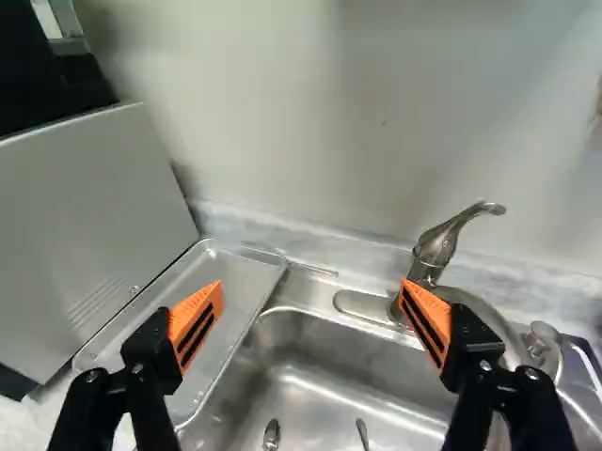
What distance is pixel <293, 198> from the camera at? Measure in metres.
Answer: roughly 0.467 metres
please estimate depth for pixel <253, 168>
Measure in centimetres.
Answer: roughly 45.3 centimetres
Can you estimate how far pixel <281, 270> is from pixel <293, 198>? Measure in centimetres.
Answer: roughly 15.3 centimetres
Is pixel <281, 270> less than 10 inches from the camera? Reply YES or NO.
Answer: NO
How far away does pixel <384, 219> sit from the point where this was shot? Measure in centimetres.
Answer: roughly 42.8 centimetres
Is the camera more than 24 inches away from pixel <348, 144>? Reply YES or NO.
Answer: NO
